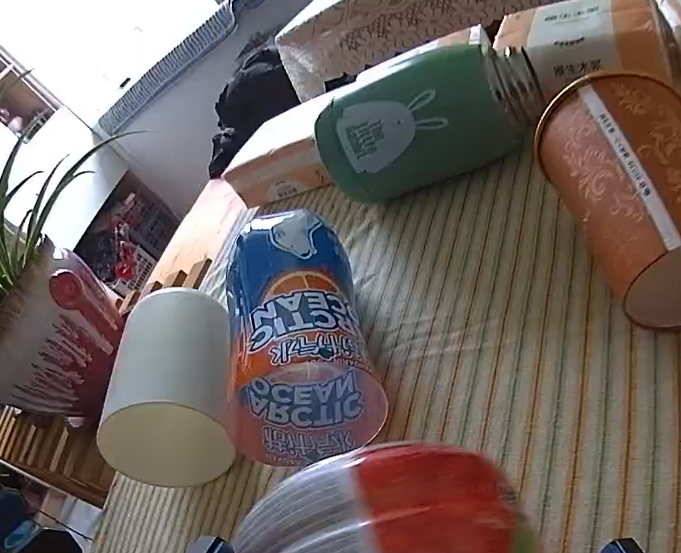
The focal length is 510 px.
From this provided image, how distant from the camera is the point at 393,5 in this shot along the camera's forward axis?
939mm

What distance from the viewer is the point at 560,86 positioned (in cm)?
28.0

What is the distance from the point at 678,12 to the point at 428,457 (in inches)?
11.72

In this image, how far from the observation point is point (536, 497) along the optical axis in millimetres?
156

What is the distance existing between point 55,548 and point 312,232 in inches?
7.23

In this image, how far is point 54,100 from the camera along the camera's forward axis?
90.85 inches

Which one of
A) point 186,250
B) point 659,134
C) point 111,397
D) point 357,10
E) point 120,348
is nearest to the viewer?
point 659,134

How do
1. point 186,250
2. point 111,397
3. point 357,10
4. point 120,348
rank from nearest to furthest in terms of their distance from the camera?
point 111,397, point 120,348, point 357,10, point 186,250

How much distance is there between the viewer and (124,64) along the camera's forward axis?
2.653 meters

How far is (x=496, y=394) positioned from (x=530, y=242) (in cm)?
8.3

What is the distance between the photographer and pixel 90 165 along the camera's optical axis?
8.085 feet

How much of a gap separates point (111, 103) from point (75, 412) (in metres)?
2.351

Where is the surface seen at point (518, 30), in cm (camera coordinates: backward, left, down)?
(-30.7, -11.0, -17.4)

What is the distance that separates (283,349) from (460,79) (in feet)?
0.547

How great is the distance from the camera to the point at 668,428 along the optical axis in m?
0.143

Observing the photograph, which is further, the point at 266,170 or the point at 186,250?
the point at 186,250

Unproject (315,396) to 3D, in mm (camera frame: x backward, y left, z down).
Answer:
(-191, 10, 45)

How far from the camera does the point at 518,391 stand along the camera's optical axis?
0.189 metres

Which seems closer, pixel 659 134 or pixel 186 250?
pixel 659 134

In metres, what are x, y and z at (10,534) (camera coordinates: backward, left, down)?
(-0.193, 0.171, 0.112)

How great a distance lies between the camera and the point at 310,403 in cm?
19.2

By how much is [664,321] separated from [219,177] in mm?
1672
